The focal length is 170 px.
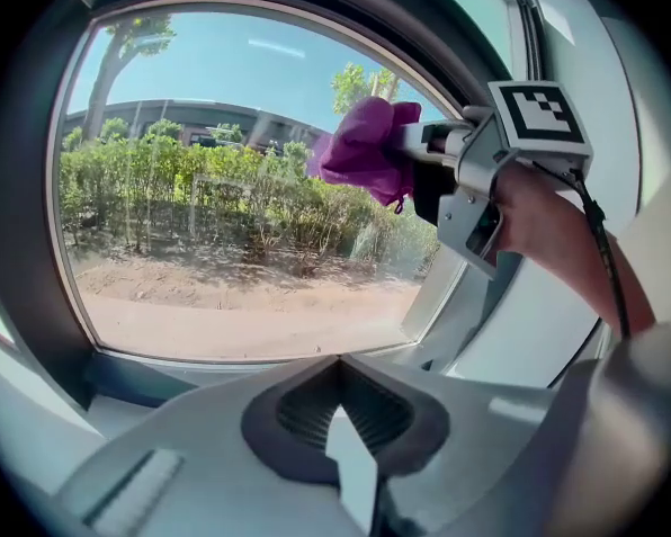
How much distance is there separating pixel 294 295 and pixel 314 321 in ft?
1.031

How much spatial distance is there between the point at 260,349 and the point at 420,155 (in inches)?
20.46

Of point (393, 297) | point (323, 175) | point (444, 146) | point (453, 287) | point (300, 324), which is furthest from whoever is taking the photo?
point (393, 297)

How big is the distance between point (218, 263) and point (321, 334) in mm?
812

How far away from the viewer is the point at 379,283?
1.373 m

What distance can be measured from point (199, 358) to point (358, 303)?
32.19 inches

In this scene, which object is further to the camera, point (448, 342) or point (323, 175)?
point (448, 342)

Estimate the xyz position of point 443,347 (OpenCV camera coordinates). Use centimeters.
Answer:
(32.5, 23.8, 43.6)

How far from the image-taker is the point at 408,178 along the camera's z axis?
172mm

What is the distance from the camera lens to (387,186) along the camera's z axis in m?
0.174

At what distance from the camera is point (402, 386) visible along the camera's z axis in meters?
0.064

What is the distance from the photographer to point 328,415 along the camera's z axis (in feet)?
0.288

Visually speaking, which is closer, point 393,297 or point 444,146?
point 444,146

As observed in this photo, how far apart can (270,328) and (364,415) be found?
1.636 feet

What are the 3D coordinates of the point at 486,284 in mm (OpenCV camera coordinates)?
(377, 38, 340)

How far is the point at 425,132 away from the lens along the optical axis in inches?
4.67

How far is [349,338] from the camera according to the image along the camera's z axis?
21.90 inches

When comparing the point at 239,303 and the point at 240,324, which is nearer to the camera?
the point at 240,324

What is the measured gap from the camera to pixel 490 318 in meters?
0.340

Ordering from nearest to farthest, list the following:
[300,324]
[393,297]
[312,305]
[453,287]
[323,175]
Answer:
[323,175] < [453,287] < [300,324] < [312,305] < [393,297]

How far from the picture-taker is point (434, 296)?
20.19 inches

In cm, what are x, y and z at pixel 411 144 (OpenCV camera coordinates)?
(7.1, -11.7, 13.2)

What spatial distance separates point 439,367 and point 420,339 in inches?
4.33
